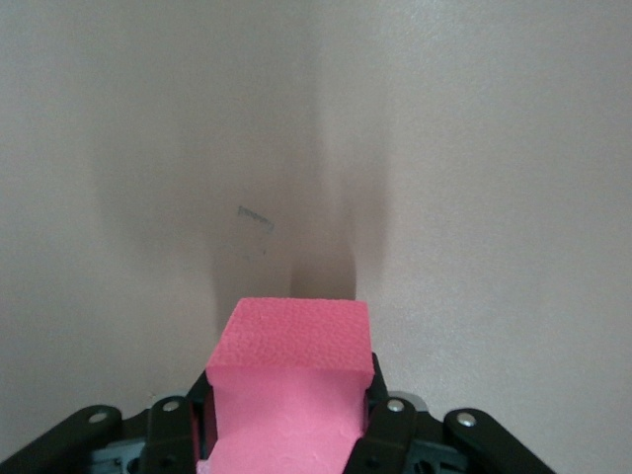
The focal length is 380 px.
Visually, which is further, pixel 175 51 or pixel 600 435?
pixel 600 435

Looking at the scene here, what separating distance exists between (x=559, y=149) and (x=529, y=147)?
1.4 cm

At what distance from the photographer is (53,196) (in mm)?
197

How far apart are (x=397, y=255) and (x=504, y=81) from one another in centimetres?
9.3

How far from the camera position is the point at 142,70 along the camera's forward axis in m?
0.182

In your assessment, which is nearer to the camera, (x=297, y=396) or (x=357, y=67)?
(x=297, y=396)

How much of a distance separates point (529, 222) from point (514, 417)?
0.106 metres

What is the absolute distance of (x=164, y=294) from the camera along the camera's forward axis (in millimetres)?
203

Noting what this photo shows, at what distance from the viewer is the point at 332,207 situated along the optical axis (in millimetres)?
189

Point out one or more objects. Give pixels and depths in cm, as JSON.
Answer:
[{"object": "red block", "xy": [296, 341], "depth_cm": 13.7}]

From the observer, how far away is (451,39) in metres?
0.170

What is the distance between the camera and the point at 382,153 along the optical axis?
182mm

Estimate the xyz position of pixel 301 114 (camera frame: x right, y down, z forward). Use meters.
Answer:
(-0.008, -0.060, 0.181)

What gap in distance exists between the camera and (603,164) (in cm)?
17.7

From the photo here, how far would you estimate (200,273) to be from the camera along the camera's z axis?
200 millimetres

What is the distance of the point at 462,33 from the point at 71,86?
186 millimetres

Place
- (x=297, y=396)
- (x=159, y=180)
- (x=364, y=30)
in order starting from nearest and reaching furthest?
(x=297, y=396), (x=364, y=30), (x=159, y=180)

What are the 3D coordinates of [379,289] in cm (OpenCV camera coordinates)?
(3.1, 2.5, 19.6)
